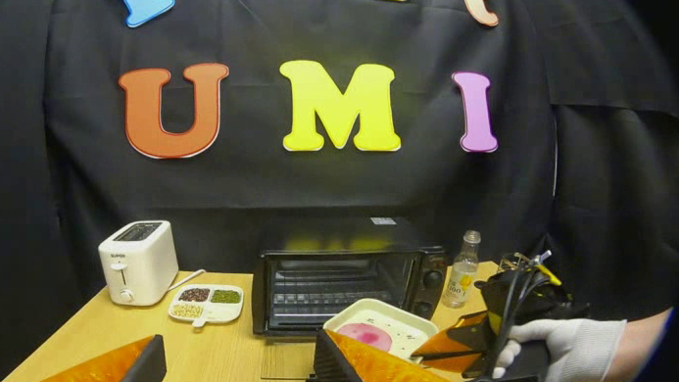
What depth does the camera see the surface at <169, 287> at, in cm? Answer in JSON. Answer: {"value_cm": 58.0}
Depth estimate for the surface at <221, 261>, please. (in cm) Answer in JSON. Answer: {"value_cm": 74.9}
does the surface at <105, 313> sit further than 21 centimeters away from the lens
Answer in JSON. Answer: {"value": true}
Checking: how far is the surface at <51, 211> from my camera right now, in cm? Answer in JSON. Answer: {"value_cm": 53.0}
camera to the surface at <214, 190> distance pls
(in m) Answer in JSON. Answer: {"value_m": 0.730}
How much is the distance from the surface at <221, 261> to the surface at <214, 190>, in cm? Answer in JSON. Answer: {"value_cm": 21.2}
